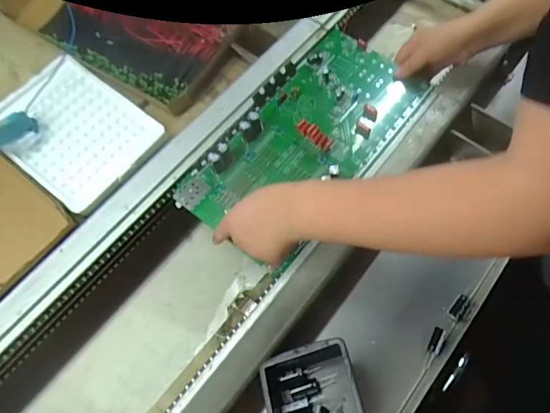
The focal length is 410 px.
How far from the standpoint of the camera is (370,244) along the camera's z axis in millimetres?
363

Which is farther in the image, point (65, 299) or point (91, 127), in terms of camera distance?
point (91, 127)

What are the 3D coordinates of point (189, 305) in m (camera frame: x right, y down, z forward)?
(-0.120, 0.140, 0.599)

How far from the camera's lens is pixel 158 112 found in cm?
60.0

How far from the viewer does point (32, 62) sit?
2.071 ft

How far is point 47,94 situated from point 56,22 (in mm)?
121

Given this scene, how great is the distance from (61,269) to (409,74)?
0.522m

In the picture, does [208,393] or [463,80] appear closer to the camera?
[208,393]

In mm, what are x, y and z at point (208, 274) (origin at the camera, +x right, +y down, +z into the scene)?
(-96, 100, 613)

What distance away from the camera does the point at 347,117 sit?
0.574 meters

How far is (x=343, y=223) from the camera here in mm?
374

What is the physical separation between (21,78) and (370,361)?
0.627 meters

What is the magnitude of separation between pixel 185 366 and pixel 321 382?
20.3 cm

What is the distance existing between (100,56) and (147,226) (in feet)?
0.830

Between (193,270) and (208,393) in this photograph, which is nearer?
(208,393)

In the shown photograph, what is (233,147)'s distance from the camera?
0.574 m

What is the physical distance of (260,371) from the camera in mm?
447

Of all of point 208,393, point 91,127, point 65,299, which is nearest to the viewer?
point 208,393

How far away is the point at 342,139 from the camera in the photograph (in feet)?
1.844

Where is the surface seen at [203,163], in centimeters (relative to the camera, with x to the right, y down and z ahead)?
(-9.5, -5.7, 56.2)

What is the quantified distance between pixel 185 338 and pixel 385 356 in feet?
0.901

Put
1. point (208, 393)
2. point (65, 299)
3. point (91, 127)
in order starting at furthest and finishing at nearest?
point (91, 127)
point (65, 299)
point (208, 393)

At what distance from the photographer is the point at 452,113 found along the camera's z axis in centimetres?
55.4
